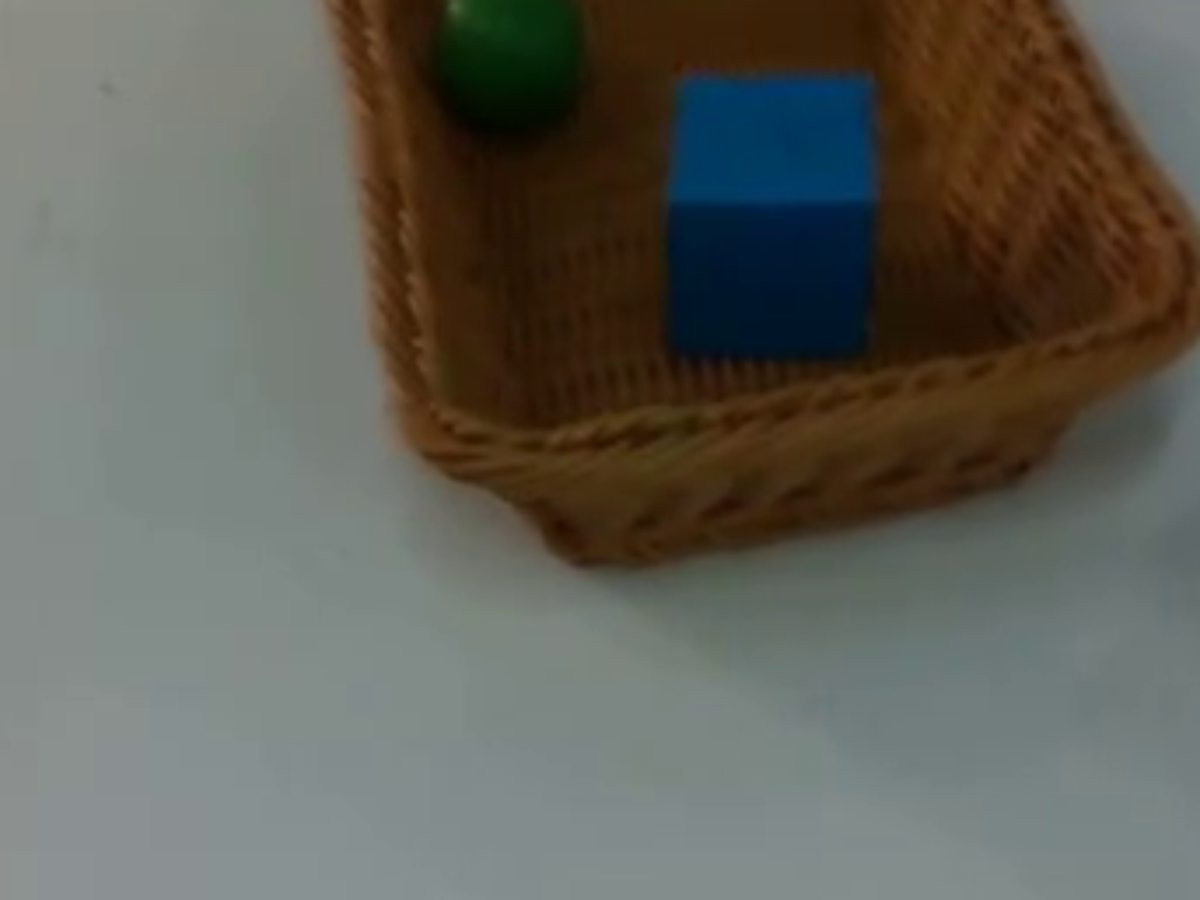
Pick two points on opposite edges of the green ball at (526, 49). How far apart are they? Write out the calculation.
Physical span ≈ 4.1 cm
Edges: (435, 49), (582, 49)
Apparent span = 582 - 435 = 147 px
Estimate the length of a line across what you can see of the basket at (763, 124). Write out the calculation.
Physical span ≈ 18.7 cm
Edges: (360, 202), (1092, 61)
Apparent span = sqrt((1092 - 360)^2 + (202 - 61)^2) = 745 px
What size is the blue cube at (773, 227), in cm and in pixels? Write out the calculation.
Physical span ≈ 7.1 cm
Edges: (773, 75), (773, 358)
Apparent span = 358 - 75 = 283 px
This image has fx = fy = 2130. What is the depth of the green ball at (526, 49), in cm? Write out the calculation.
Depth = focal length * physical span / apparent span = 2130 * 4.1 / 147 = 59.4 cm
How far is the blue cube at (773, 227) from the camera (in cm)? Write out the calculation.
Depth = focal length * physical span / apparent span = 2130 * 7.1 / 283 = 53.4 cm
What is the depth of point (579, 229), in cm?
58.8
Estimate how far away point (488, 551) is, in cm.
52.9
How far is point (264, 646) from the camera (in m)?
0.511
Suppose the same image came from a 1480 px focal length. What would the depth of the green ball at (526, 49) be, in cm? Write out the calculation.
Depth = focal length * physical span / apparent span = 1480 * 4.1 / 147 = 41.3 cm
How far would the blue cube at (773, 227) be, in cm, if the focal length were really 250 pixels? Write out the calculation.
Depth = focal length * physical span / apparent span = 250 * 7.1 / 283 = 6.3 cm
